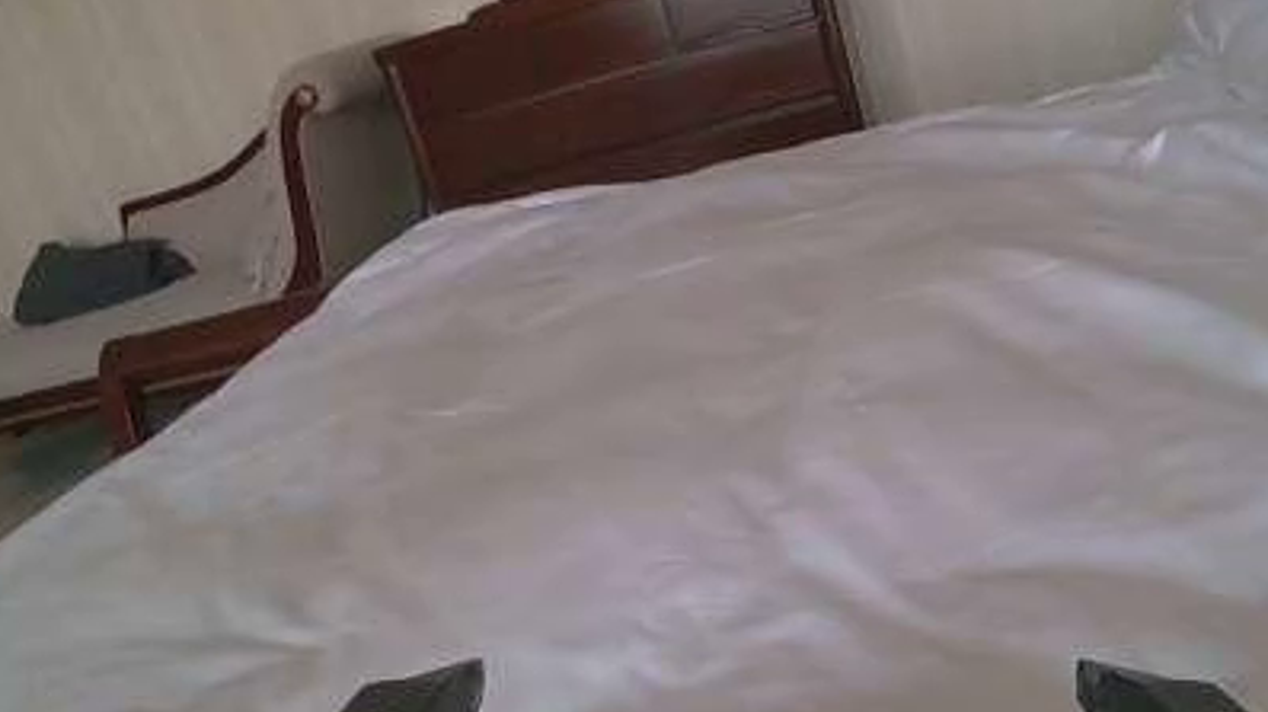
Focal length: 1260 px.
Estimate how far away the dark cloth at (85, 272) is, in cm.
354.2
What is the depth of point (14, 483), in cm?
350.3
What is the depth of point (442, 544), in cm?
72.5
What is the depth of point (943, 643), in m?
0.519
